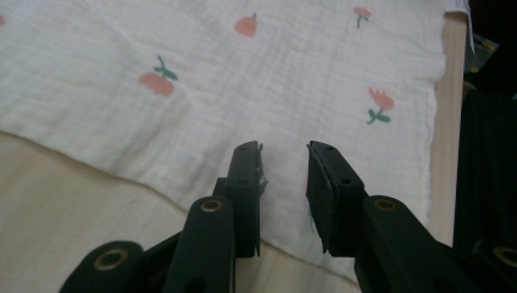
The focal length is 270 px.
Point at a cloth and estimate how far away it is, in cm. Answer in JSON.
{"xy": [244, 78], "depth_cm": 15.6}
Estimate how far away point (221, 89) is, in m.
0.150
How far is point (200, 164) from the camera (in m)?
0.128
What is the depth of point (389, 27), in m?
0.207
